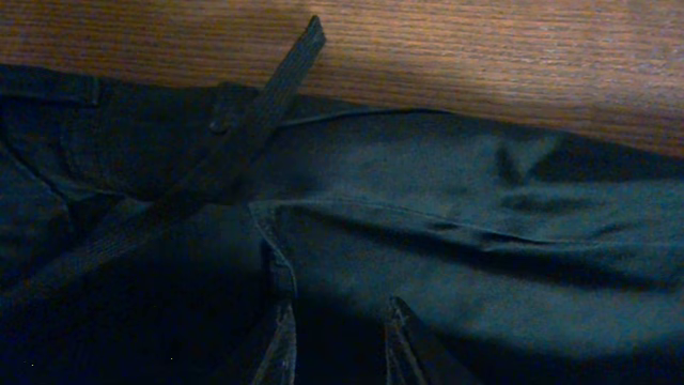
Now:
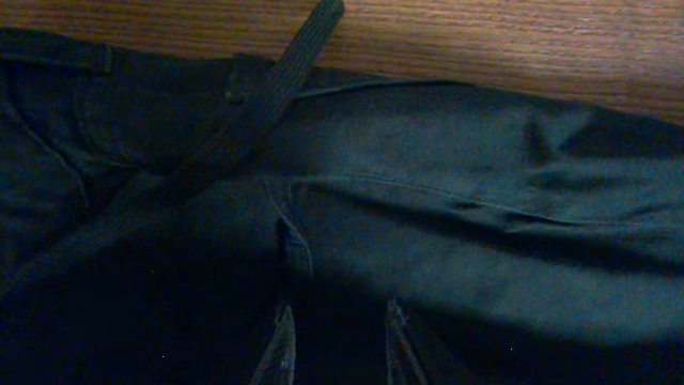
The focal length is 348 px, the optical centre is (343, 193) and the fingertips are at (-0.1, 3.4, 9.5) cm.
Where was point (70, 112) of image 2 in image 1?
[56, 143]
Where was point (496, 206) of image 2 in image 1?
[472, 227]
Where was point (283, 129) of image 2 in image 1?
[267, 157]
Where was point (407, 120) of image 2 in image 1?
[385, 146]
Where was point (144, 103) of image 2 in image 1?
[131, 133]
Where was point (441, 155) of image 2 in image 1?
[418, 179]
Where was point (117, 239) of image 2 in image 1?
[105, 261]
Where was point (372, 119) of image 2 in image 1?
[352, 146]
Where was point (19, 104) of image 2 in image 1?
[5, 136]
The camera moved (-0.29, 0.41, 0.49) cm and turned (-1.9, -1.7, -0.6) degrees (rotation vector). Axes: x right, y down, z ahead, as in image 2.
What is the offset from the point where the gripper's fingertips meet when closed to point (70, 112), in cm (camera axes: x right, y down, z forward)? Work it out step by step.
In image 1: (56, 143)
Lens distortion: small
With the camera's turn undone = (56, 143) rotated by (1.9, 1.7, 0.6) degrees = (72, 130)
Parallax in y = 130 − 112 = 18 px
Pixels from centre = 130 − 193 = -63 px
Depth = (focal length × move down − pixels from centre × move ahead) / parallax = (348 × 0.41 − (-63) × 0.49) / 18 = (142.68 − (-30.87)) / 18 = 173.55 / 18 = 9.6 cm
Right of the camera = (x − centre x) × depth / focal length = (70 − 343) × 9.6 / 348 = -7.5 cm
Down from the camera = (y − centre y) × depth / focal length = (112 − 193) × 9.6 / 348 = -2.2 cm
From the fingertips = (right, down, depth) − fingertips = (-7.5, -2.2, 9.6) − (-0.1, 3.4, 9.5) = (-7.4, -5.6, 0.1) cm
Between the fingers? no
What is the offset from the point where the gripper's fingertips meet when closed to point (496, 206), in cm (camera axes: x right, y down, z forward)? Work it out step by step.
In image 1: (472, 227)
Lens distortion: small
With the camera's turn undone = (472, 227) rotated by (1.9, 1.7, 0.6) degrees = (483, 217)
Parallax in x = 483 − 496 = -13 px
Pixels from centre = 483 − 343 = 140 px
Depth = (focal length × move right − pixels from centre × move ahead) / parallax = (348 × (-0.29) − 140 × 0.49) / (-13) = (-100.92 − 68.6) / (-13) = -169.52 / (-13) = 13.0 cm
Right of the camera = (x − centre x) × depth / focal length = (496 − 343) × 13.0 / 348 = 5.7 cm
Down from the camera = (y − centre y) × depth / focal length = (206 − 193) × 13.0 / 348 = 0.5 cm
From the fingertips = (right, down, depth) − fingertips = (5.7, 0.5, 13.0) − (-0.1, 3.4, 9.5) = (5.8, -2.9, 3.5) cm
Between the fingers? no
